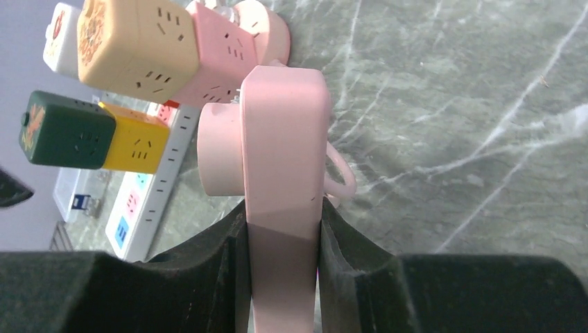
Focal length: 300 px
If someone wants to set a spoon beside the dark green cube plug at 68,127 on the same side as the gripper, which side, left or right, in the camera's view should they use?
right

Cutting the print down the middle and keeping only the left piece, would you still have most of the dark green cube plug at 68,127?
yes

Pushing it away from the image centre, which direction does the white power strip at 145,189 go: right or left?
left

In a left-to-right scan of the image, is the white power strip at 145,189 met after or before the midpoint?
before

